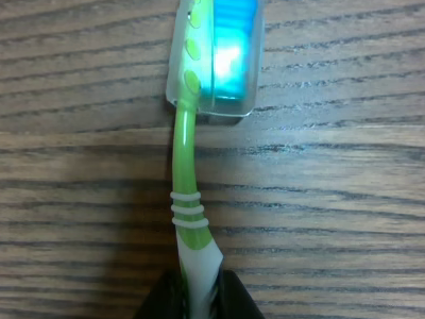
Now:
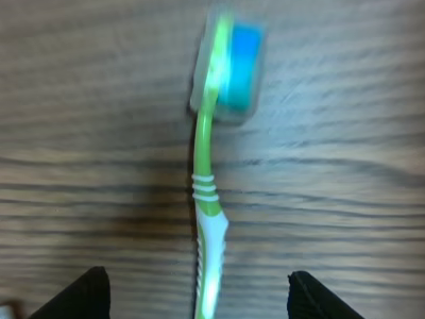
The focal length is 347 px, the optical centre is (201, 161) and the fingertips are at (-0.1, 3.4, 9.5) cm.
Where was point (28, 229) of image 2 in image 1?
out of view
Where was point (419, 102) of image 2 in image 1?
out of view
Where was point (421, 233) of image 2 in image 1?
out of view
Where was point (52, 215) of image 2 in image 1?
[4, 220]
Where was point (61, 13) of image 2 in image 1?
out of view
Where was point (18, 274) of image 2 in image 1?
out of view
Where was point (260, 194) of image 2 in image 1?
[283, 190]
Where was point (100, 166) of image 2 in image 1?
[69, 153]
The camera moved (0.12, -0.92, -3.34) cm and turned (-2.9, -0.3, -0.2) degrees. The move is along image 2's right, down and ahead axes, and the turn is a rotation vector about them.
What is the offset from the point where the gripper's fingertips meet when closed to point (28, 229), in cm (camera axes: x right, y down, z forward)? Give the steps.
In image 1: out of view, so can't triangulate
Estimated depth ≈ 13.4 cm
Right of the camera = (x − centre x) × depth ÷ focal length = (28 − 201) × 13.4 ÷ 347 = -6.7 cm
Down from the camera = (y − centre y) × depth ÷ focal length = (229 − 161) × 13.4 ÷ 347 = 2.6 cm
From the fingertips = (right, down, depth) − fingertips = (-6.7, 2.6, 13.4) − (-0.1, 3.4, 9.5) = (-6.6, -0.8, 3.9) cm
Would closing now pinch that exact spot? no
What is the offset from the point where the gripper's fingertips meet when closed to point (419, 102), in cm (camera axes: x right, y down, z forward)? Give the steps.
In image 1: out of view, so can't triangulate
Estimated depth ≈ 13.1 cm
Right of the camera = (x − centre x) × depth ÷ focal length = (419 − 201) × 13.1 ÷ 347 = 8.2 cm
Down from the camera = (y − centre y) × depth ÷ focal length = (102 − 161) × 13.1 ÷ 347 = -2.2 cm
From the fingertips = (right, down, depth) − fingertips = (8.2, -2.2, 13.1) − (-0.1, 3.4, 9.5) = (8.3, -5.6, 3.6) cm
Would closing now pinch that exact spot? no
